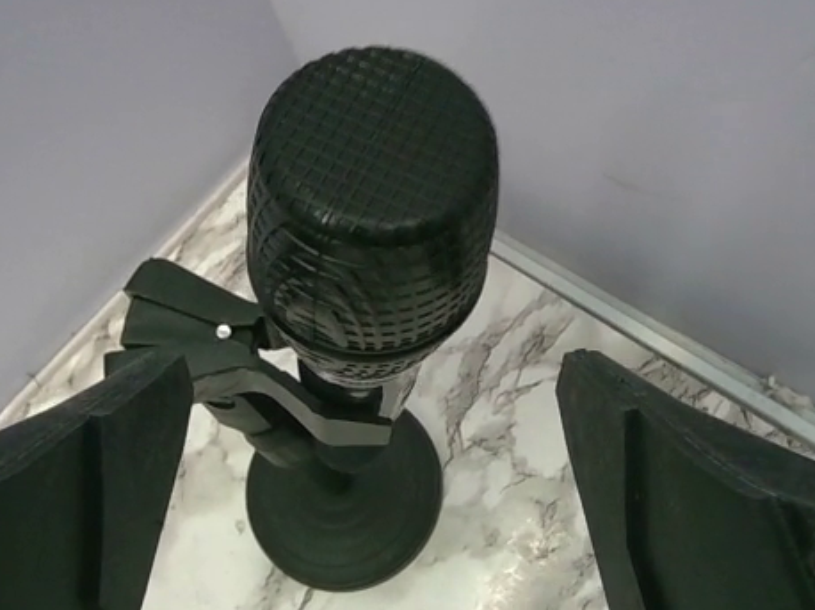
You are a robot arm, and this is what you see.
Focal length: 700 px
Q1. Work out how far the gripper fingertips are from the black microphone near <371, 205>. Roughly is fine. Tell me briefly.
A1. roughly 6 centimetres

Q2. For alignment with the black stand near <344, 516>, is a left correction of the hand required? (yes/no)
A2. yes

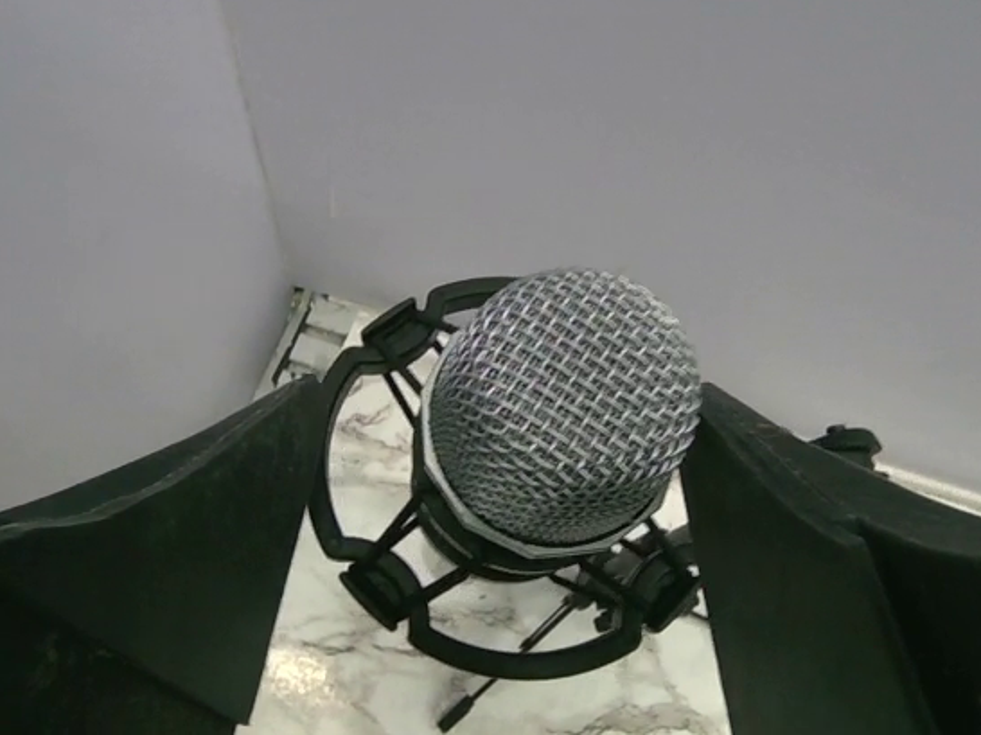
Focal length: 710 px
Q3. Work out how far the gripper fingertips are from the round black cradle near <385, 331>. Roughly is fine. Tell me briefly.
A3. roughly 5 centimetres

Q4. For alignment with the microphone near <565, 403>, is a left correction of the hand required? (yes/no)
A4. no

